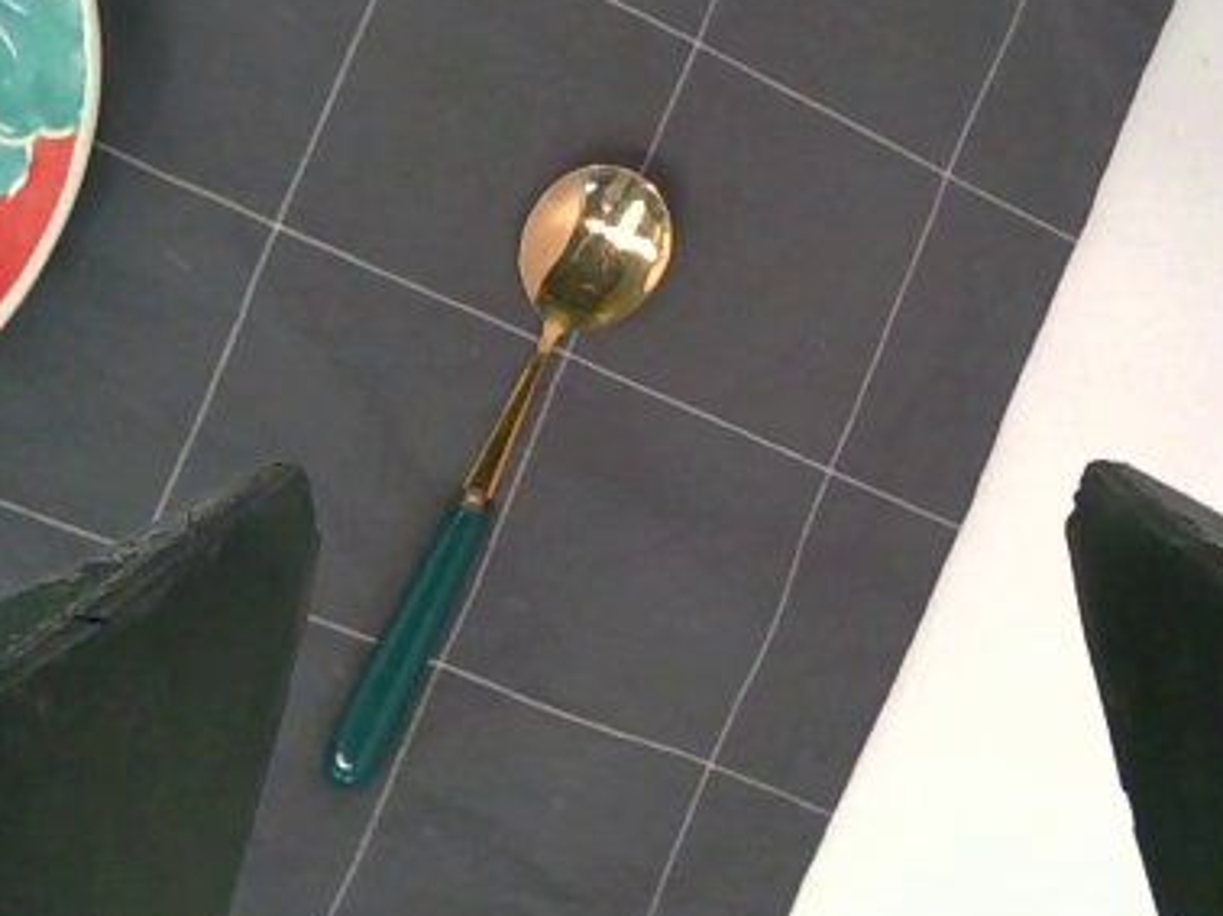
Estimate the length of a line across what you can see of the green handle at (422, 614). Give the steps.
Actual size ≈ 8.4 cm
Edges: (343, 785), (473, 507)
Size in pixels = sqrt((473 - 343)^2 + (785 - 507)^2) = 307 px
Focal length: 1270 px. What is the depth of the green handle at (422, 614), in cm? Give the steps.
Distance = focal length * actual size / size in pixels = 1270 * 8.4 / 307 = 34.7 cm
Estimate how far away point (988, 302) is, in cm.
39.2
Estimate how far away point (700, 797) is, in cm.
37.5
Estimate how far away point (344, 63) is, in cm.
34.3
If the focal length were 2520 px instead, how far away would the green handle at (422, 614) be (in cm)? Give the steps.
Distance = focal length * actual size / size in pixels = 2520 * 8.4 / 307 = 69.0 cm
